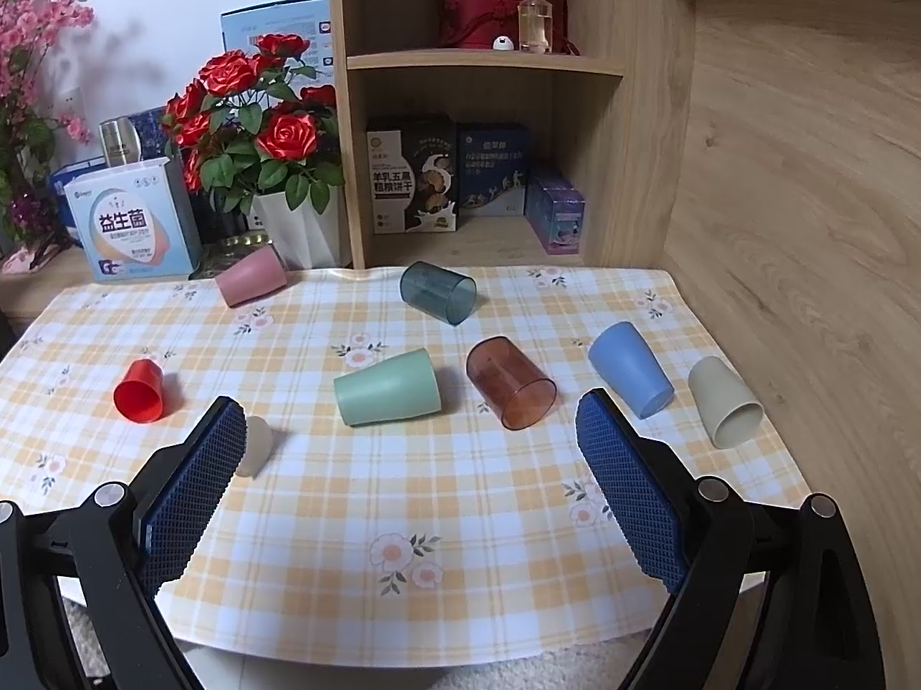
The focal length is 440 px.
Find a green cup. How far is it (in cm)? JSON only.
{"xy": [396, 388], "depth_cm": 44.4}
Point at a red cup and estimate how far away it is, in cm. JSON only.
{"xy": [137, 397], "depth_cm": 47.7}
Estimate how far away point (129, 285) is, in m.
0.753
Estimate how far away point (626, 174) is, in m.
0.636
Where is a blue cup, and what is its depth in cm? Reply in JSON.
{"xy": [622, 358], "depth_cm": 46.4}
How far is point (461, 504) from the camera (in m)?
0.379
